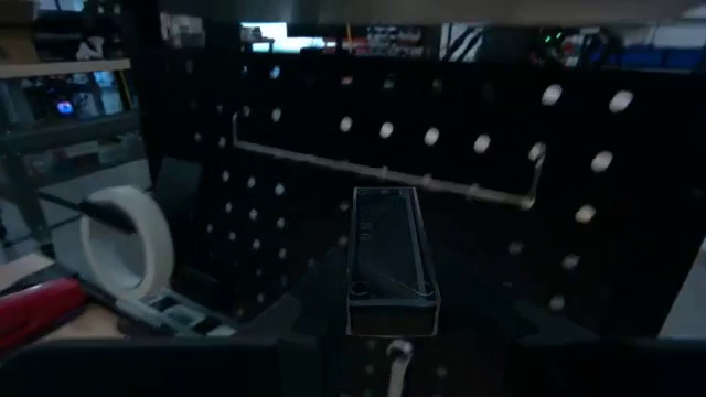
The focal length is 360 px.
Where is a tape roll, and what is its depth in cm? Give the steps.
Pixel: (118, 251)
Opposite edges: (112, 188), (141, 297)
Size in pixels = √((141 - 112)² + (297 - 188)²) = 113 px
Actual size ≈ 9.8 cm
Depth = focal length · actual size / size in pixels = 360 · 9.8 / 113 = 31.2 cm
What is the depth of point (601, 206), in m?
0.197
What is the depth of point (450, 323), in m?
0.085
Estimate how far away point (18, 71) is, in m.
1.540
